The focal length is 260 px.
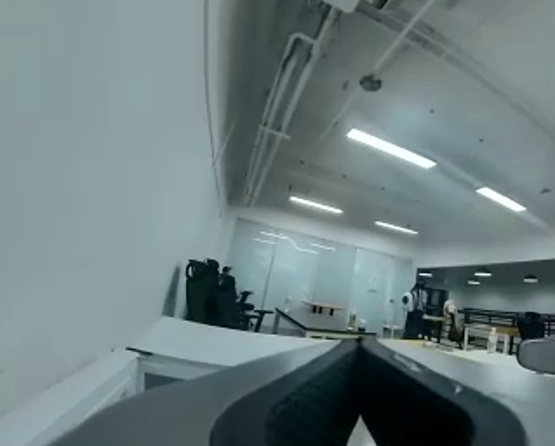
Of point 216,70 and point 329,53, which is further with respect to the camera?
point 329,53

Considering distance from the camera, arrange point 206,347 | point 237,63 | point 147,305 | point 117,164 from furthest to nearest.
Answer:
point 237,63 → point 147,305 → point 117,164 → point 206,347

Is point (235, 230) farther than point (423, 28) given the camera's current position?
Yes

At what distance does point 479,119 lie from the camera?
8.642 ft

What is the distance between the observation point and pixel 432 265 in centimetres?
518.9

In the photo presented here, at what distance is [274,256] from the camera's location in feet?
19.034

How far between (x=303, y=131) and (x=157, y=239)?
11.770 feet

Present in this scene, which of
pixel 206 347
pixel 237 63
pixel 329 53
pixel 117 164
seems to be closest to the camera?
pixel 206 347

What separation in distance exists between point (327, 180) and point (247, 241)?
7.485 feet

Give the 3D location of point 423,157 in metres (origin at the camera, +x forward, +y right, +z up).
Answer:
(2.742, 1.715, 0.798)

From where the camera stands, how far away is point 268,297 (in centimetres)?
563.4

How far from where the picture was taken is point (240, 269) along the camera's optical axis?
228.89 inches

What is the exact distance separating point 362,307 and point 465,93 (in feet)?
15.321

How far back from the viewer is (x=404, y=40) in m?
2.111

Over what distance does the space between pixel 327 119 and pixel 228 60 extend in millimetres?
2410

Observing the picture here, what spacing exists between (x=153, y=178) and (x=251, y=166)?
2.945 meters

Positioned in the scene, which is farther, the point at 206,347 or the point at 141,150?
the point at 141,150

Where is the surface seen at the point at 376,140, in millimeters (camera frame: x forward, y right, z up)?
(2685, 1071, 934)

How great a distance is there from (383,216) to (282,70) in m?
4.479

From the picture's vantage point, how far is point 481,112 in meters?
2.523

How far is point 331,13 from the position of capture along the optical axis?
1.467 meters

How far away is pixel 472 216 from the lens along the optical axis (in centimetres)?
496.8

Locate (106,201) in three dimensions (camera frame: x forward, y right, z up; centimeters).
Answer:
(85.4, -57.3, 6.8)
